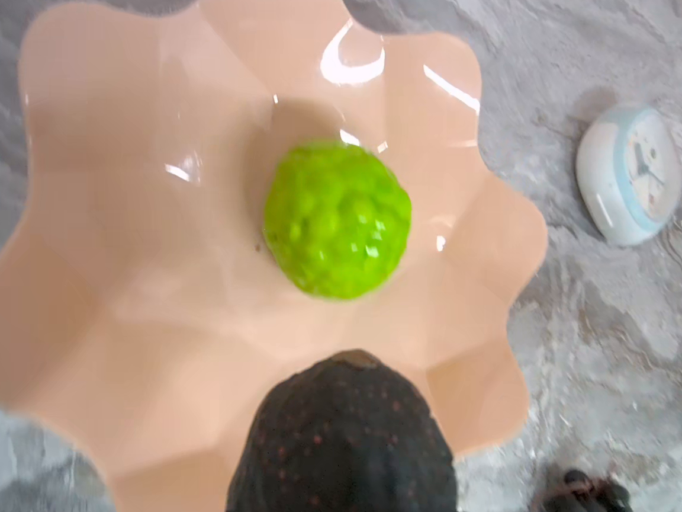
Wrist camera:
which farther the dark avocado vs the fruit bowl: the fruit bowl
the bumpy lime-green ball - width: 7 cm
